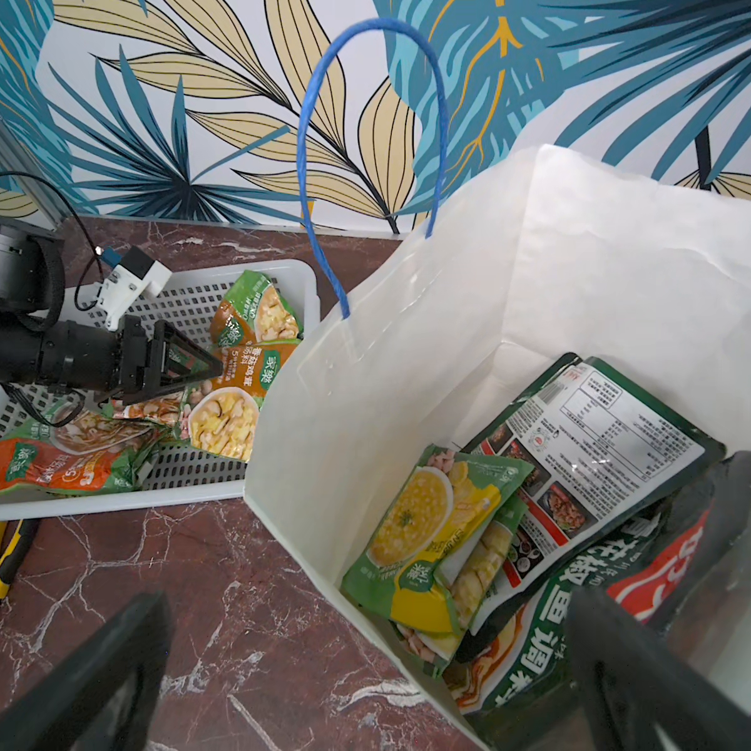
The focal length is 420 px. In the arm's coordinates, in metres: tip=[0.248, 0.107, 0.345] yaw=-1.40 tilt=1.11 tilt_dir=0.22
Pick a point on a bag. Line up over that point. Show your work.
Bag: at (720, 303)
Where the gripper would land: (409, 684)
Gap right in the picture: about 0.213 m
Gap up in the picture: about 0.175 m
Picture right, in the arm's axes = (cos(yaw), sin(yaw)) = (cos(-1.40), sin(-1.40)) = (0.170, -0.985)
Picture up, in the arm's axes = (-sin(yaw), cos(yaw)) = (0.985, 0.170)
Move = gap right * picture right + gap up * picture up = 0.213 * (0.170, -0.985) + 0.175 * (0.985, 0.170) = (0.209, -0.180) m
Target = tip + move = (0.248, 0.107) + (0.209, -0.180) = (0.457, -0.073) m
Distance to move = sqrt(0.209^2 + (-0.180)^2) = 0.276 m
Lined up already (within 0.02 m)? 0.276 >= 0.02, so no
